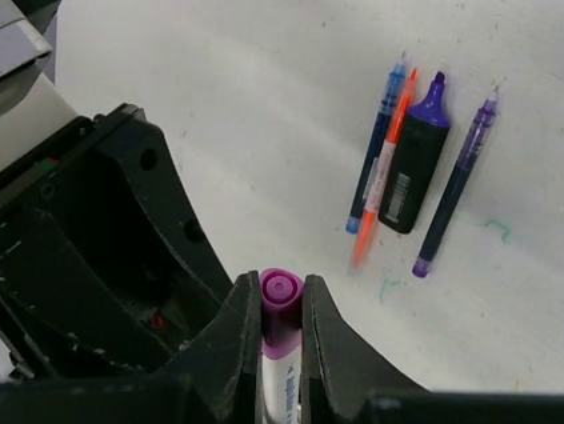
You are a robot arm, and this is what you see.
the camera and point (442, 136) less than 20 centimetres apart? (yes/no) No
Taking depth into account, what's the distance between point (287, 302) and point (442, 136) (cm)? They're about 18.3 centimetres apart.
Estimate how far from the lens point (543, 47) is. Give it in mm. 249 millimetres.
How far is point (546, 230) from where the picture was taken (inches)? About 10.7 inches from the camera.
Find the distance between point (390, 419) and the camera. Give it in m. Maybe 0.036 metres.
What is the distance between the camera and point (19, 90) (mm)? It's about 138 millimetres away.
